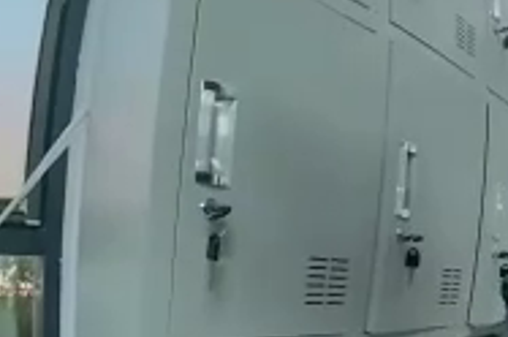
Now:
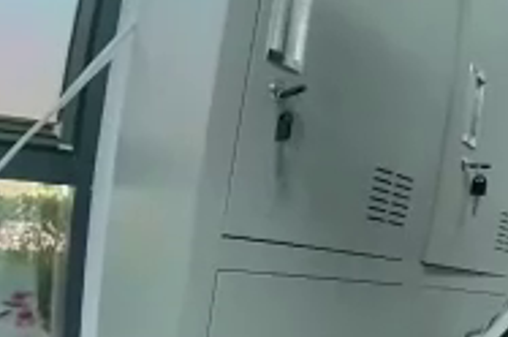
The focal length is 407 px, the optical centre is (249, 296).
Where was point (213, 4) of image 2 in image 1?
[144, 128]
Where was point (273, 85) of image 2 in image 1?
[202, 204]
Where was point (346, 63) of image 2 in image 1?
[274, 167]
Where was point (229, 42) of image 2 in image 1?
[159, 171]
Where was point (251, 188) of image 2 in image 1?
[191, 299]
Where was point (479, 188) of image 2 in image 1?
[413, 260]
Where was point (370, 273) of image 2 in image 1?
out of view
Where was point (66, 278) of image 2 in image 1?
out of view
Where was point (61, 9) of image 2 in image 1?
[19, 85]
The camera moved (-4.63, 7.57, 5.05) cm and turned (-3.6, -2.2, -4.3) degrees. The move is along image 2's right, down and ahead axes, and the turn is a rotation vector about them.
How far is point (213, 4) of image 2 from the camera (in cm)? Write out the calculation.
Same point in image 1: (144, 128)
Lens distortion: too large to triangulate
Estimated depth ≈ 35.2 cm
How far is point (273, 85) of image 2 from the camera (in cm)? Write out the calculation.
Same point in image 1: (202, 204)
Lens distortion: too large to triangulate
Estimated depth ≈ 36.4 cm
